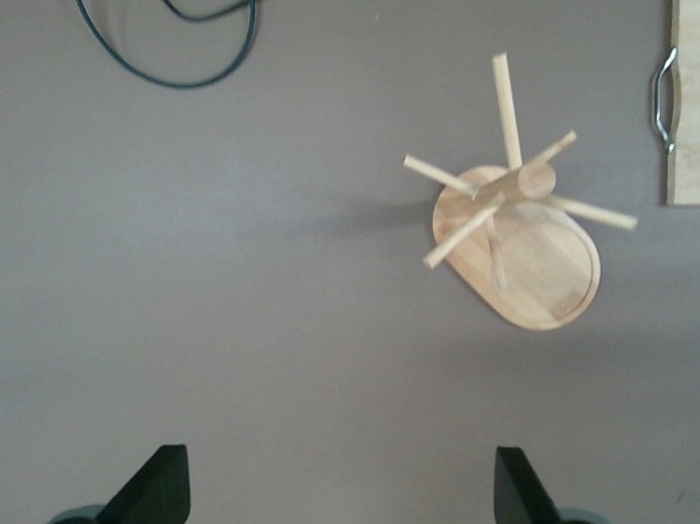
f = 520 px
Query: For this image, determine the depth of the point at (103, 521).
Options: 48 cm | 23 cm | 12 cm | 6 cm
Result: 12 cm
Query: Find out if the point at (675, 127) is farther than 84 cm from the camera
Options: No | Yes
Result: No
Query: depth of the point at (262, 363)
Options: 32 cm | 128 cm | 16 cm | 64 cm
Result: 64 cm
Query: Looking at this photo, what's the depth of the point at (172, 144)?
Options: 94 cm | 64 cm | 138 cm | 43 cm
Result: 64 cm
